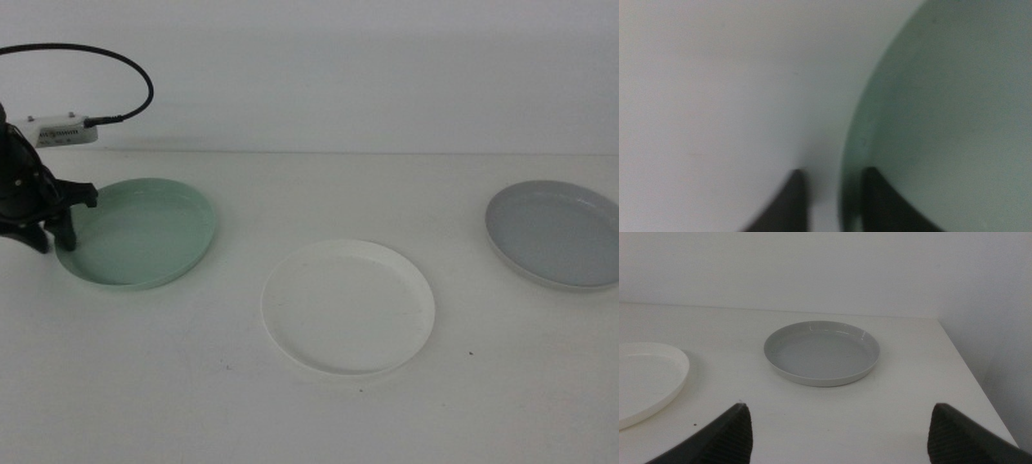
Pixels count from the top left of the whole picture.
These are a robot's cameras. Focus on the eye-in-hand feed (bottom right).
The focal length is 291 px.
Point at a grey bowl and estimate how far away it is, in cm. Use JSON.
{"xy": [822, 353], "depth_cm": 47.9}
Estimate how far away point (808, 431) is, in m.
0.330
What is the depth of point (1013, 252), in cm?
55.0
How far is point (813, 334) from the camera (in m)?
0.535
